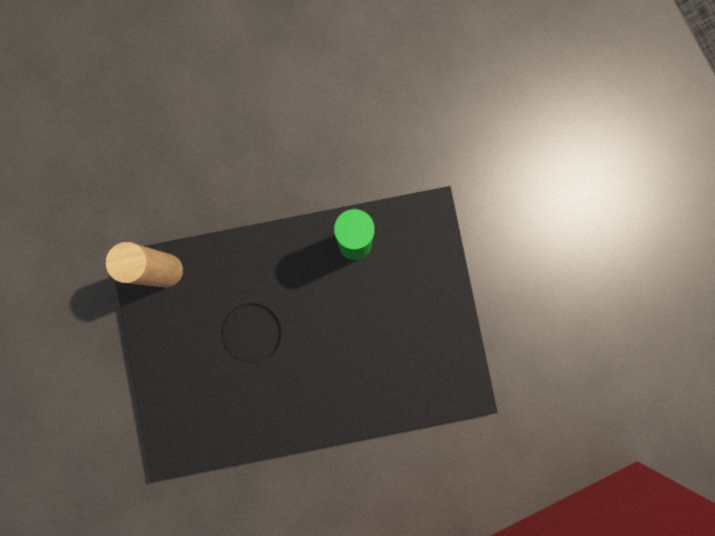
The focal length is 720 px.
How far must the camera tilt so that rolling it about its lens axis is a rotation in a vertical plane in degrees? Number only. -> 87
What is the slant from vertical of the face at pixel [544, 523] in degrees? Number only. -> 0
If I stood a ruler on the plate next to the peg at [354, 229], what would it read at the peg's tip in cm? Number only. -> 7.0
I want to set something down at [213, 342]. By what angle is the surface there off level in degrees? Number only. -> 0
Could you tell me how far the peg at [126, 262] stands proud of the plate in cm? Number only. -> 6.6
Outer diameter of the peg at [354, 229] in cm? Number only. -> 1.8
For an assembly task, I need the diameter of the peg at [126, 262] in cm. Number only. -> 1.8
